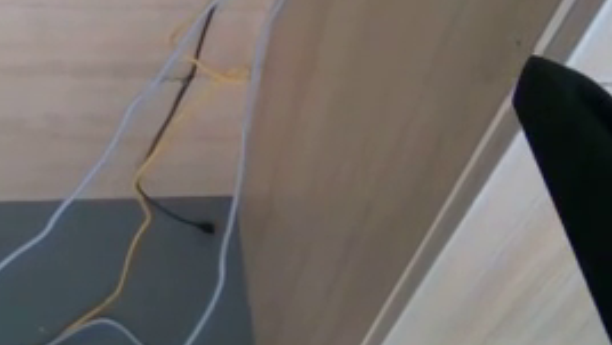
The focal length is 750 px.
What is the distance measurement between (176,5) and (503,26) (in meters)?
0.58

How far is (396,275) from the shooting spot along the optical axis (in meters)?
0.60

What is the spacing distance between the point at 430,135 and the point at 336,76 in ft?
0.71

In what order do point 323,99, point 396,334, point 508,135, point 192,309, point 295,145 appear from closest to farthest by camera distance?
point 508,135
point 396,334
point 323,99
point 295,145
point 192,309

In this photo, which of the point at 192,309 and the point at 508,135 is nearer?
the point at 508,135

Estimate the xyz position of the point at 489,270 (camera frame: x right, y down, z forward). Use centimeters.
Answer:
(12.4, 6.6, 55.9)

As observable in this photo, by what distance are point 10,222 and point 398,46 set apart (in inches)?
31.89

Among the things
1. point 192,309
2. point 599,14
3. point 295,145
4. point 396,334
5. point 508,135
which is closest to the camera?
point 599,14

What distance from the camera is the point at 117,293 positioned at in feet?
3.73

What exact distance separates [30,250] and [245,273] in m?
0.34

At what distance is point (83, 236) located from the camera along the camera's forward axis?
1176mm

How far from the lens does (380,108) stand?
62.4 cm

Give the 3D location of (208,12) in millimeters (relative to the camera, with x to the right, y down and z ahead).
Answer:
(-122, -203, 951)

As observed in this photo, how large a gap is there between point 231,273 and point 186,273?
0.07 m

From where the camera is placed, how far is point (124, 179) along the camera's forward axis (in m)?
1.19

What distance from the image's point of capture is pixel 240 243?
4.002 ft

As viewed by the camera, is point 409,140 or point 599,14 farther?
point 409,140

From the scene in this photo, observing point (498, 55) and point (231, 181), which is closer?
point (498, 55)

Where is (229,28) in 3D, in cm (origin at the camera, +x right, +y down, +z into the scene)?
(-9.8, -18.5, 97.1)

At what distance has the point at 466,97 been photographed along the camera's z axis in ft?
1.57

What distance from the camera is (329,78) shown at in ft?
2.47

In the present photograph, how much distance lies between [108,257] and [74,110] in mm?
247

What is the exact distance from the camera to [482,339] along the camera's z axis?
2.152 feet
